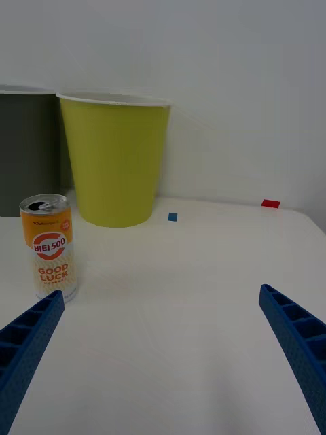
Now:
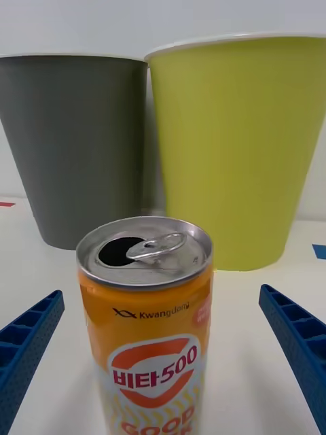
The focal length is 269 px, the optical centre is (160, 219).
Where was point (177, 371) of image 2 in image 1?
[57, 246]
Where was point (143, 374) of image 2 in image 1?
[44, 245]
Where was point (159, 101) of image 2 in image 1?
[65, 124]
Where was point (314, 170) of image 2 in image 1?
[178, 165]
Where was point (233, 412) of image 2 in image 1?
[95, 283]
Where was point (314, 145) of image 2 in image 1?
[157, 155]
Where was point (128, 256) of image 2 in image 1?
[38, 207]
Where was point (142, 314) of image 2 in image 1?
[42, 223]
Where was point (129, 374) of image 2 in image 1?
[39, 246]
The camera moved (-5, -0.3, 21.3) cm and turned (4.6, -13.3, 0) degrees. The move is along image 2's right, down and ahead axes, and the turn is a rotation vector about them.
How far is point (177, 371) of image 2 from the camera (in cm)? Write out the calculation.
Match in image 1: (57, 246)
Lens distortion: small
With the camera's turn undone = (57, 246) rotated by (-4.6, 13.3, 0) degrees = (123, 266)
Disparity in y = 266 − 371 = -105 px
Pixels from centre = 266 − 219 = 47 px
Depth = (focal length × move down − pixels from centre × move ahead) / disparity = (269 × (-0.3) − 47 × 21.3) / (-105) = (-80.7 − 1001.1) / (-105) = -1081.8 / (-105) = 10.3 cm
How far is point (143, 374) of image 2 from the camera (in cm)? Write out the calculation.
Match in image 1: (44, 245)
Lens distortion: small
With the camera's turn undone = (44, 245) rotated by (-4.6, 13.3, 0) degrees = (112, 265)
Disparity in y = 265 − 374 = -109 px
Pixels from centre = 265 − 219 = 46 px
Depth = (focal length × move down − pixels from centre × move ahead) / disparity = (269 × (-0.3) − 46 × 21.3) / (-109) = (-80.7 − 979.8) / (-109) = -1060.5 / (-109) = 9.7 cm
